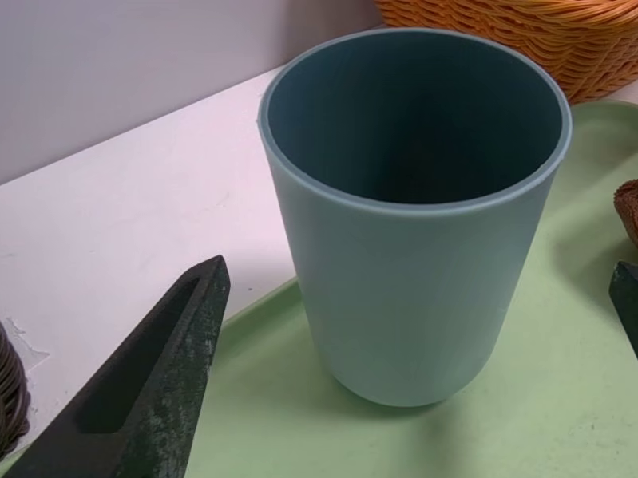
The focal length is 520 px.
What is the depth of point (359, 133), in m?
0.155
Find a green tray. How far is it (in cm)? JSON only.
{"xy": [526, 473], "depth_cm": 17.2}
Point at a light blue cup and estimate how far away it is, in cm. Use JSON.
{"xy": [416, 116], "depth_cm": 15.5}
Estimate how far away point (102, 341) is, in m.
0.211
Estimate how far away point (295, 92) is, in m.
0.132
